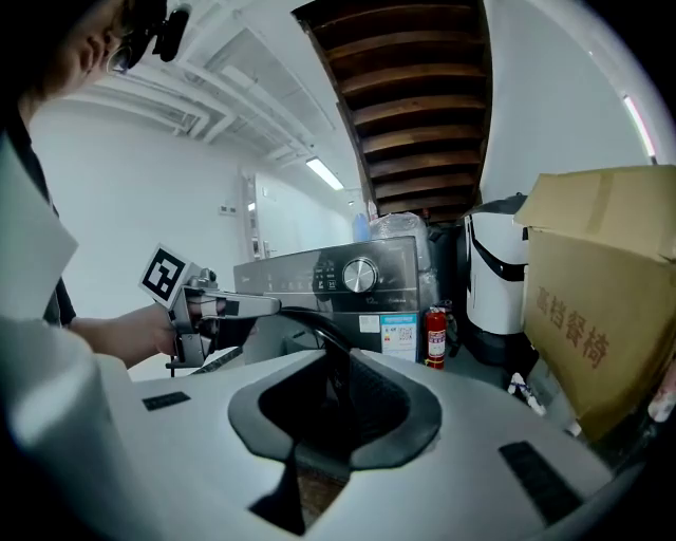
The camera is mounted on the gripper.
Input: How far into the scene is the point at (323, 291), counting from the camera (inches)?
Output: 12.9
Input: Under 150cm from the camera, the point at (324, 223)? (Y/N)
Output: N
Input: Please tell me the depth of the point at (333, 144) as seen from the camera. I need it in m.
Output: 1.928
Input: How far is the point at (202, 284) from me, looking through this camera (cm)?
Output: 17.4
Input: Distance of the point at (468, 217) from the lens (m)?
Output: 0.925
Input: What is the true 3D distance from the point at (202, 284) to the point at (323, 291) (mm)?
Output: 216
